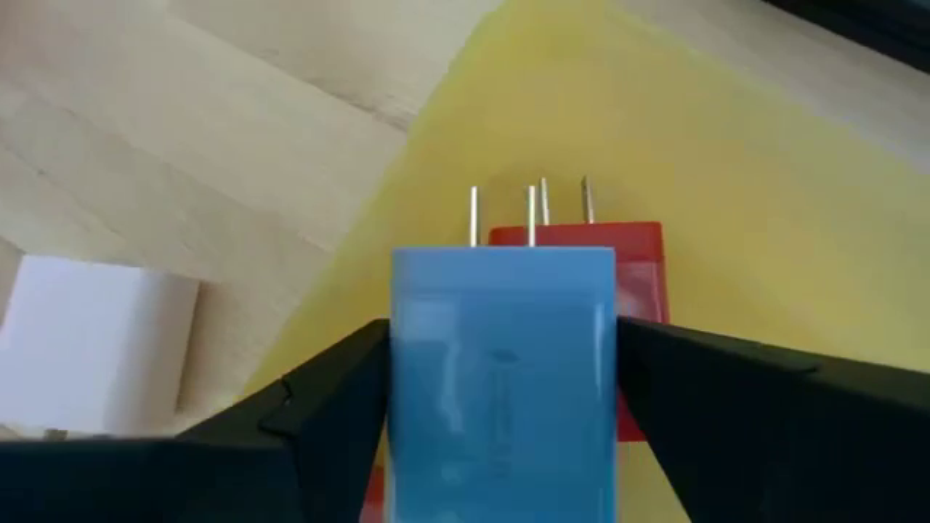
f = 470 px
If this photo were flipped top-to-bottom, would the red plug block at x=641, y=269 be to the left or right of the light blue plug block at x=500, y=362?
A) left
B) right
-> B)
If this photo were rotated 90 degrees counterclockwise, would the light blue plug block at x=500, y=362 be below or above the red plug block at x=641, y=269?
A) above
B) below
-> B)
